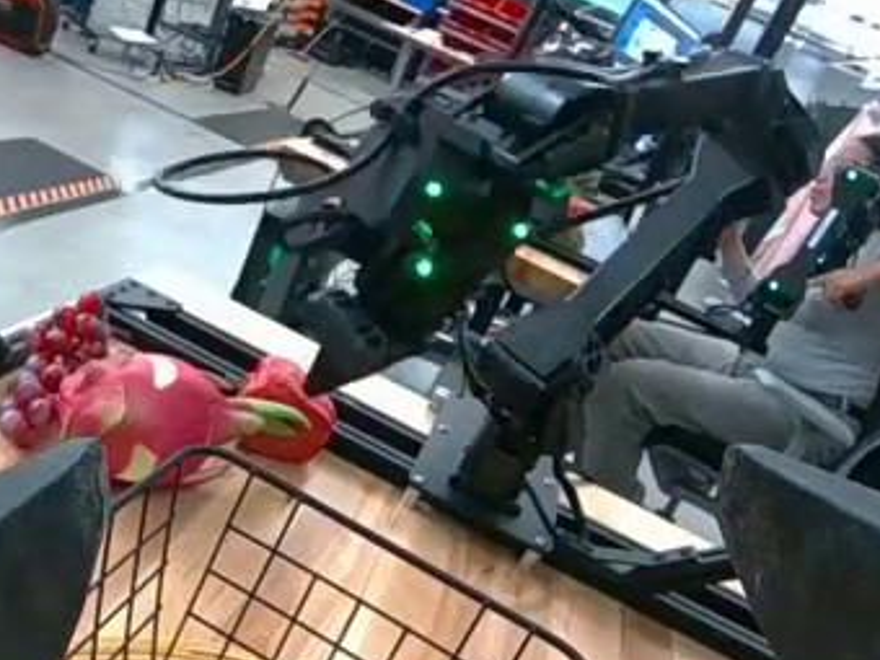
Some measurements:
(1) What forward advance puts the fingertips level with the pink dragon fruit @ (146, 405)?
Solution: 0.373 metres
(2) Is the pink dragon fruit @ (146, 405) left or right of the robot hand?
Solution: left
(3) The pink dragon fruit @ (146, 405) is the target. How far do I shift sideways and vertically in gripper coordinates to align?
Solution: left 0.140 metres / down 0.160 metres
